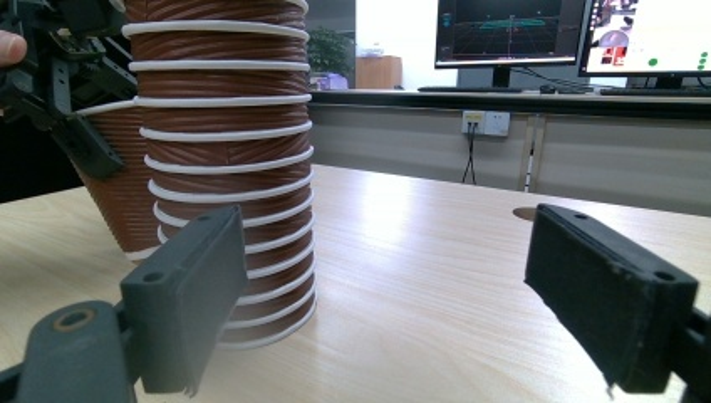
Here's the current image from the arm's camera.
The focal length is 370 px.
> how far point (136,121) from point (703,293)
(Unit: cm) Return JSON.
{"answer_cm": 40.5}
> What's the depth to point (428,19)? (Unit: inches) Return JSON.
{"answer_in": 159.8}
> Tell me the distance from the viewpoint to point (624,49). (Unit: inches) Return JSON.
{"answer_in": 52.9}
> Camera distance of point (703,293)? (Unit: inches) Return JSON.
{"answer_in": 9.8}
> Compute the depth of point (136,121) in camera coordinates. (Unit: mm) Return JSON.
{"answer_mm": 249}
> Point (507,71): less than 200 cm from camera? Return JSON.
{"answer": true}
